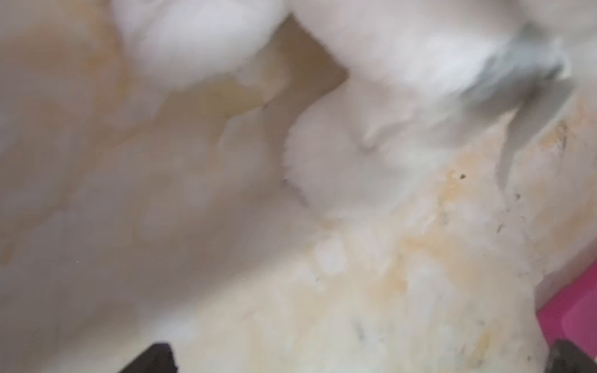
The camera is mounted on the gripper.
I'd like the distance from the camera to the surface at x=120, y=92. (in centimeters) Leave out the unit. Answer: 15.1
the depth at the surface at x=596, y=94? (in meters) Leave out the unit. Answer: 0.047
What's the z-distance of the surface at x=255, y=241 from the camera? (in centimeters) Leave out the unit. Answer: 15.9
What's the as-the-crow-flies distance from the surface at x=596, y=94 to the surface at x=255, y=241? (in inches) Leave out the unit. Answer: 5.1
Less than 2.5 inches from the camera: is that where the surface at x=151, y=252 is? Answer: no
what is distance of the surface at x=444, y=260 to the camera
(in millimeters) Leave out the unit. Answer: 184
